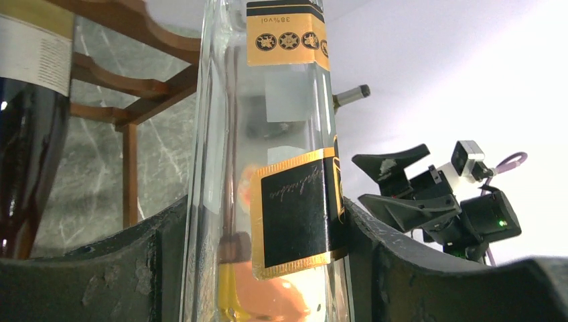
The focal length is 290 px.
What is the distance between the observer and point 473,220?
16.32 inches

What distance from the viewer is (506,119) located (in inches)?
28.14

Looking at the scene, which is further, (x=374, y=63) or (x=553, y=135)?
(x=374, y=63)

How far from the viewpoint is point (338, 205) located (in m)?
0.113

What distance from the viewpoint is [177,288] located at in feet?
0.376

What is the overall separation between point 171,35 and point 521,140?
824mm

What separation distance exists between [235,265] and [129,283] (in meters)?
0.038

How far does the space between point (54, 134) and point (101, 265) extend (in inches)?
9.39

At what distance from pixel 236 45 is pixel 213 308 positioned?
10.9 centimetres

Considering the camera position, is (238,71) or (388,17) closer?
(238,71)

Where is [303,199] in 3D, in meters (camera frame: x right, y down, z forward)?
(0.008, 0.014, 0.109)

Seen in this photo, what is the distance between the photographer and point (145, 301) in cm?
8.8

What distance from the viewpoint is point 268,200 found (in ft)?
0.360

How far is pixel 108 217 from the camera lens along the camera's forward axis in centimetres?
42.5

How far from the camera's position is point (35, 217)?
0.234 meters

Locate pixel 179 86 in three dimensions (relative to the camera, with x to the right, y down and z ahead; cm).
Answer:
(-13.3, -9.7, 36.7)

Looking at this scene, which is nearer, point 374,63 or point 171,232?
point 171,232

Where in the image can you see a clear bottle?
(280, 101)
